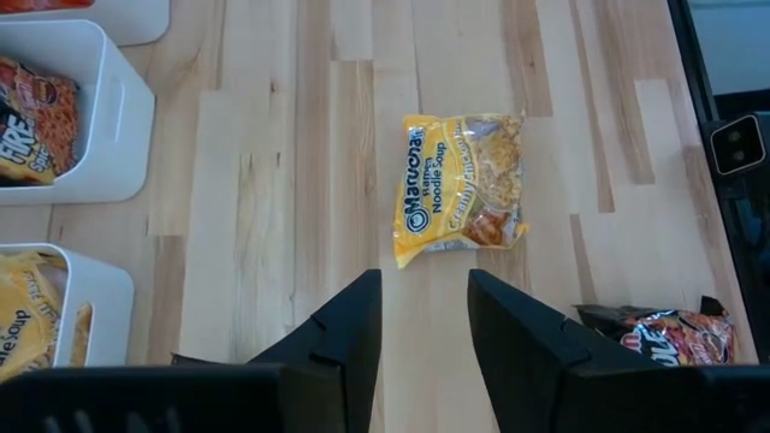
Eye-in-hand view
- Suppose the white plastic bin seen at (65,47) gets flicked horizontally so it crosses the whole picture before leaving. Does it go right or left?
- Right.
- Suppose the arm on whichever side of the frame is closer handles the white plastic bin seen at (65,47). Is that the right-side arm?
- No.
- In a sideways sweep starting at the far left edge of the camera view, does the gripper line up with the yellow Creamy Chicken packet seen at (458,199) before or after its current spot?
- After.
